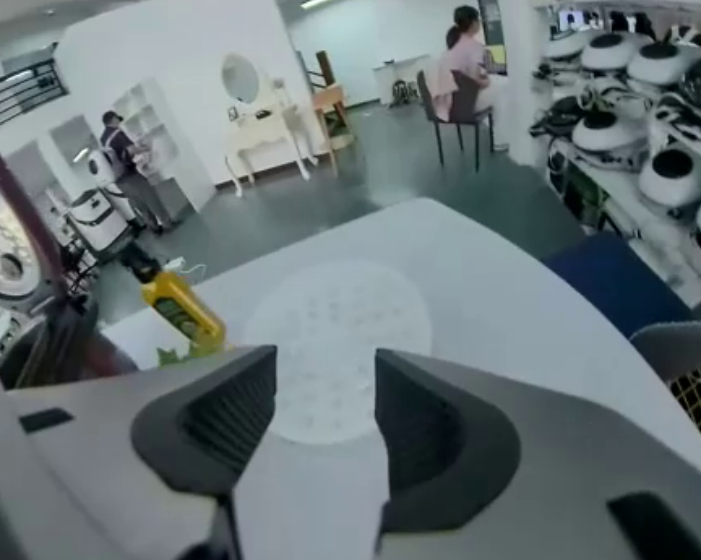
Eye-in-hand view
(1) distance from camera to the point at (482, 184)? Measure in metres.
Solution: Its depth is about 1.58m.
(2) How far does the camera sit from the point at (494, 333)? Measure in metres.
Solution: Depth: 0.26m.
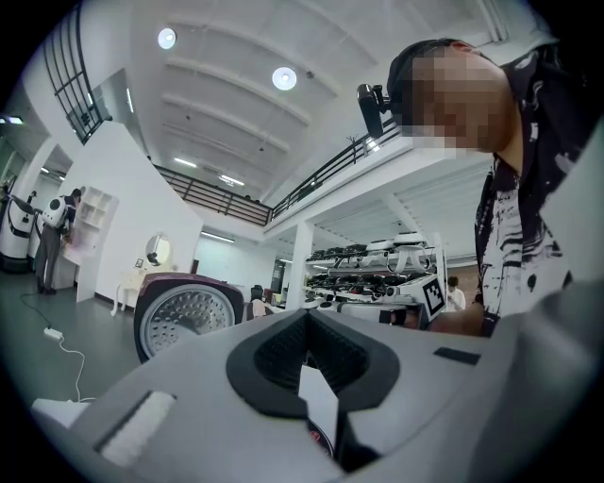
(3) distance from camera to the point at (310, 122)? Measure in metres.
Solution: Its depth is about 4.21m.
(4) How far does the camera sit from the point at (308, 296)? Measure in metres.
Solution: Depth: 2.40m.
